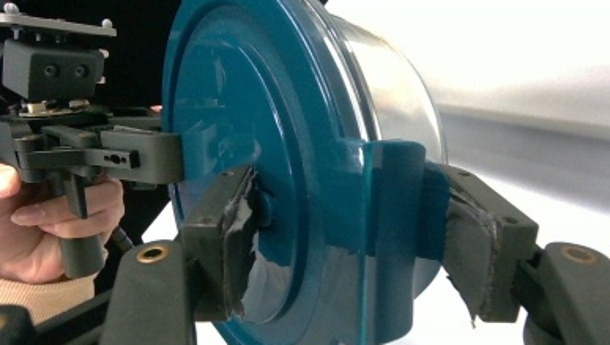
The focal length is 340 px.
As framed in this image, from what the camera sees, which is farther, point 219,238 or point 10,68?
point 10,68

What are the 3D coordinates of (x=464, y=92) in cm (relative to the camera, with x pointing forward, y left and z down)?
(26.9, -12.7, -6.4)

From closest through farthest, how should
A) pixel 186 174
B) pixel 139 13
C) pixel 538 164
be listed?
pixel 186 174
pixel 538 164
pixel 139 13

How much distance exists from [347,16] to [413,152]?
1.466ft

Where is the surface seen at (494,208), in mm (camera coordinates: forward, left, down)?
(69, -39, 7)

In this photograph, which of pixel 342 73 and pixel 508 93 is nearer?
pixel 342 73

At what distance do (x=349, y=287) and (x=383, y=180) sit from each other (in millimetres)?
25

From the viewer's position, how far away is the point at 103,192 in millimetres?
230

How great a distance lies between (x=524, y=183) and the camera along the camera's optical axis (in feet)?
0.697

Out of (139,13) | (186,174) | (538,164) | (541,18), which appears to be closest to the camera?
(186,174)

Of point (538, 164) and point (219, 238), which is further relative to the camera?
point (538, 164)

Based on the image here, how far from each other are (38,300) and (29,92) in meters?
0.151

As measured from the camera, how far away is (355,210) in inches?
2.66

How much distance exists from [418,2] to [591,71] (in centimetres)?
21.5

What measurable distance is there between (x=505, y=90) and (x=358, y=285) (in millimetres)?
238

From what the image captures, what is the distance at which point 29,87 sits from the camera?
0.200m

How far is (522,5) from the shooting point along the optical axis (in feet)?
0.924

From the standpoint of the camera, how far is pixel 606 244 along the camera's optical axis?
0.171m

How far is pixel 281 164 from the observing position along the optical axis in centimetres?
8.5

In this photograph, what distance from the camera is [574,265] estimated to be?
60mm

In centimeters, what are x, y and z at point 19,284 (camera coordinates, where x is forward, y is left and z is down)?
(24.4, 19.9, 7.8)

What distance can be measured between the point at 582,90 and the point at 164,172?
254 mm

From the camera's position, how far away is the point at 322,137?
0.242 ft
